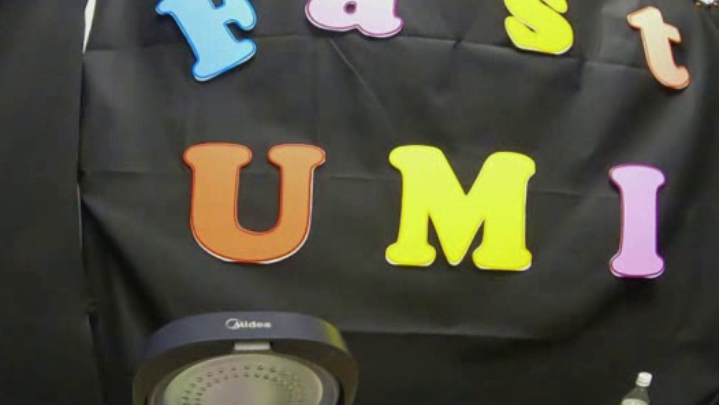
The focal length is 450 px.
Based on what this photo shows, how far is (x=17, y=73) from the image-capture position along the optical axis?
2.344ft

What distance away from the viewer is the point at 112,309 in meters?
0.905

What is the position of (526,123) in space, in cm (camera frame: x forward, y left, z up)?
(93.6, -38.7, 20.9)

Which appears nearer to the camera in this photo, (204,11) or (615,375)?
(615,375)

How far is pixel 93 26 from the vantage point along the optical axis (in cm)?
91.5

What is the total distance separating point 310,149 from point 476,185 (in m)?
0.372

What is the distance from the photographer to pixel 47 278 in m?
0.787

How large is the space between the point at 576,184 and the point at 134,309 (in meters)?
1.091

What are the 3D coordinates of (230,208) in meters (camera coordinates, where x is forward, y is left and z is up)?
(0.942, 0.286, -0.013)

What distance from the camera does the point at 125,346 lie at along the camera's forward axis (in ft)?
2.965

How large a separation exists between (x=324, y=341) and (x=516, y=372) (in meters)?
0.721

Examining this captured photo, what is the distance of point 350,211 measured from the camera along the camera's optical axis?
94.9cm

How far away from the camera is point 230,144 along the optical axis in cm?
95.4

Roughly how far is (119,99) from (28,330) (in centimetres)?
66.9

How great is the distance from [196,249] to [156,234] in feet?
0.343

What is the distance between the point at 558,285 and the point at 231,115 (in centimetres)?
85.1

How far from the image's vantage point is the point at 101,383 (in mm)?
894

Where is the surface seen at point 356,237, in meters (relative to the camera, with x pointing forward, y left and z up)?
(0.947, 0.007, -0.085)

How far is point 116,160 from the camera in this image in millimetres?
919
